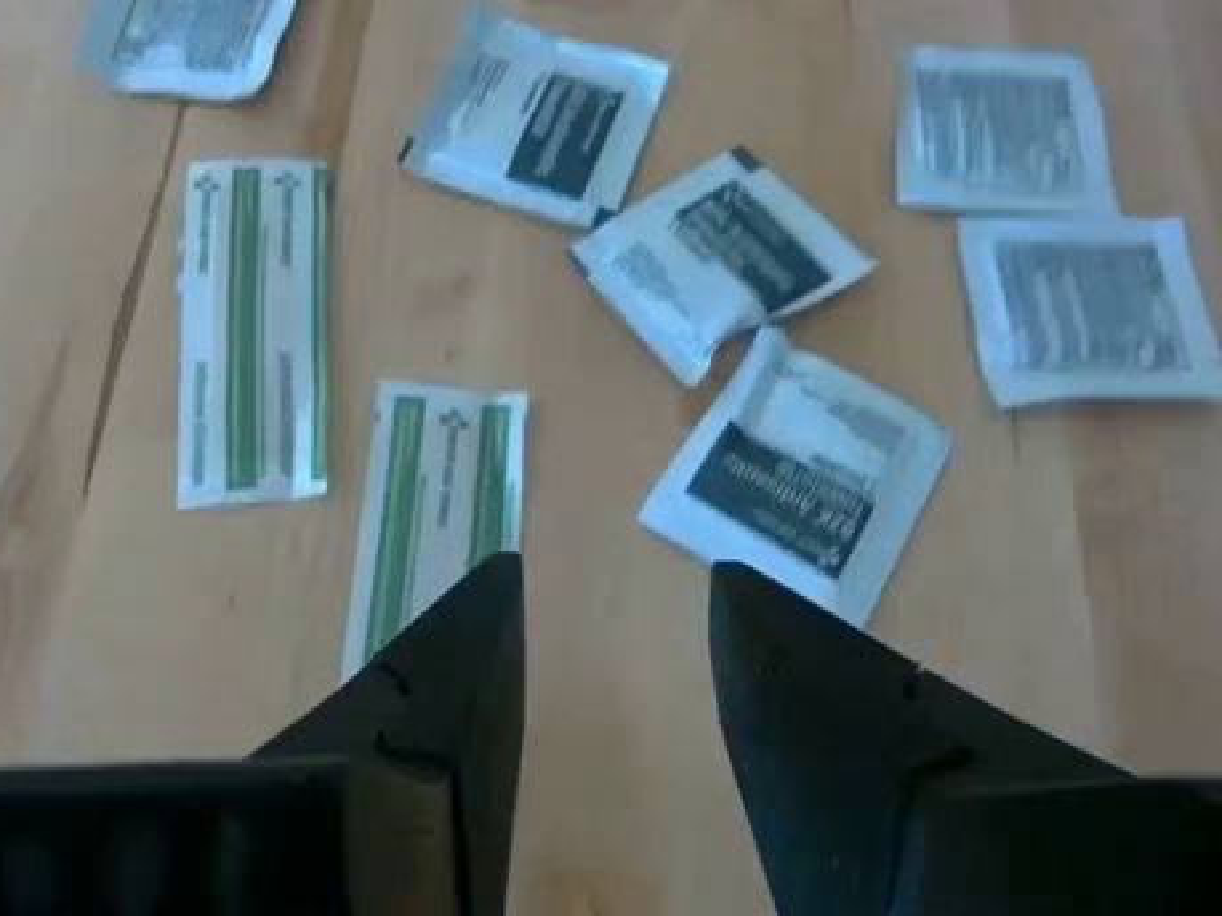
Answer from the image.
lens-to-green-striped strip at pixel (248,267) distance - 8.2 inches
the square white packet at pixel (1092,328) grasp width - 2.2 inches
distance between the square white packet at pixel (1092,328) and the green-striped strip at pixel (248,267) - 8.0 inches
